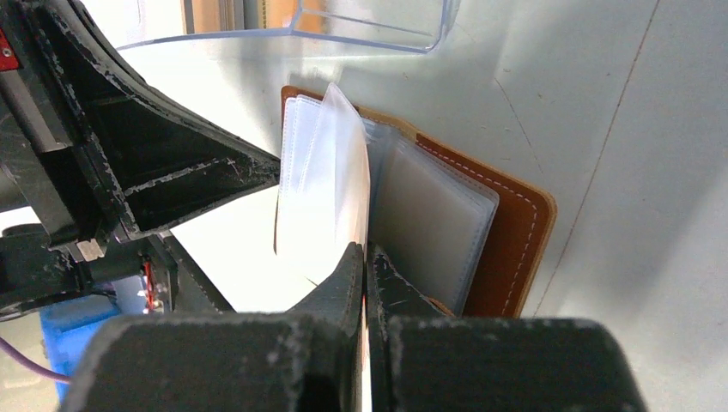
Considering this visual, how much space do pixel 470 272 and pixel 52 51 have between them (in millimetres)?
170

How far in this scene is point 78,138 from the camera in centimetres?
14.3

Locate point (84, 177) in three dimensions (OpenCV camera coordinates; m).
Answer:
(-0.120, -0.013, 0.155)

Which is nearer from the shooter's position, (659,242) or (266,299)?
(659,242)

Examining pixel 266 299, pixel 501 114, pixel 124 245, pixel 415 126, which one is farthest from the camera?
pixel 124 245

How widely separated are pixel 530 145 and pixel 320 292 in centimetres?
7.8

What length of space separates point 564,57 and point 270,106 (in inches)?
6.28

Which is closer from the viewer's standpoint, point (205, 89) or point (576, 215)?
point (576, 215)

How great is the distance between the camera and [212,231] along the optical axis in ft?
1.04

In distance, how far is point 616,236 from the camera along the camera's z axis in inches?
4.06

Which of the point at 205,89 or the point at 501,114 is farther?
the point at 205,89

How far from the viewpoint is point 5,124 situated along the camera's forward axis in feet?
0.42

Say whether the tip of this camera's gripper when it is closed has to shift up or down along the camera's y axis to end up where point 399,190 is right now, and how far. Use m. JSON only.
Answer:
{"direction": "up", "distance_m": 0.024}

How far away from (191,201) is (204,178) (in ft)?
0.04

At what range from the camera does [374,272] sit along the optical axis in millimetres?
109

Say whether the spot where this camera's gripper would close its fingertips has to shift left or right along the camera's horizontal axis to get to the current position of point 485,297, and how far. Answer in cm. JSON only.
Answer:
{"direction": "right", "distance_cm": 4.4}

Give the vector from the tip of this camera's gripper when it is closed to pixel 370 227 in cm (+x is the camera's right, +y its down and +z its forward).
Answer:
(0.2, -0.9, 1.0)

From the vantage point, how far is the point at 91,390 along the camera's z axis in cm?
3.1

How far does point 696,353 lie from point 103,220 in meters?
0.21

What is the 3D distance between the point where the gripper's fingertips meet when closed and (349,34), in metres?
0.09

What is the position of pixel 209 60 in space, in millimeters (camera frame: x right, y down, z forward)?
(-112, -105, 262)

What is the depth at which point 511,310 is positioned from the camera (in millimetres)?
128

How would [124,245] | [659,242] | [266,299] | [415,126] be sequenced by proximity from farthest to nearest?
[124,245]
[266,299]
[415,126]
[659,242]

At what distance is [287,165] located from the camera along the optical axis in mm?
196

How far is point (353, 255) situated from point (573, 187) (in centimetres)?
7.2

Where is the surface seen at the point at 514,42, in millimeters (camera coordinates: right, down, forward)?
(46, -51, 113)

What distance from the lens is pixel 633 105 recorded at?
0.10 metres
